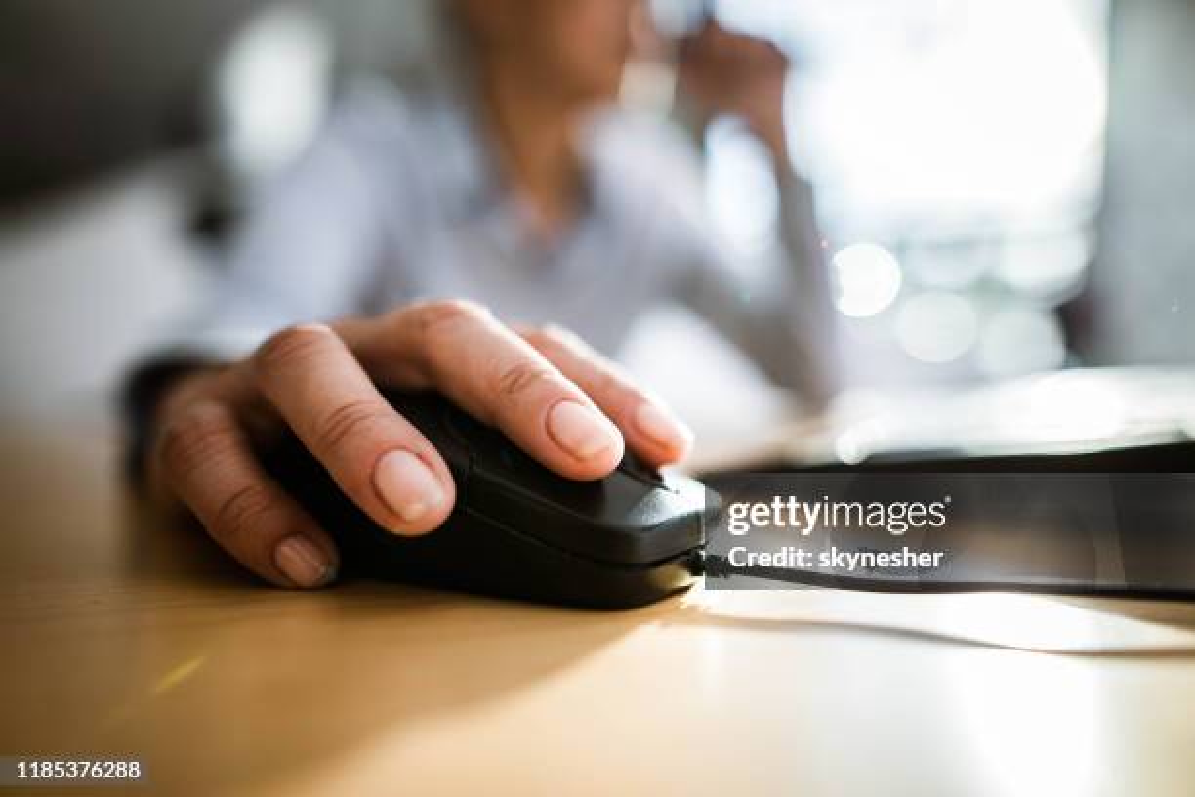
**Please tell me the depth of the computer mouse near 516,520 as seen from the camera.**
223 millimetres, roughly.

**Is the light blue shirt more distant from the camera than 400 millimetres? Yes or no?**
Yes.

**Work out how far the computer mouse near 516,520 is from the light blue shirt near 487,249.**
approx 499 millimetres

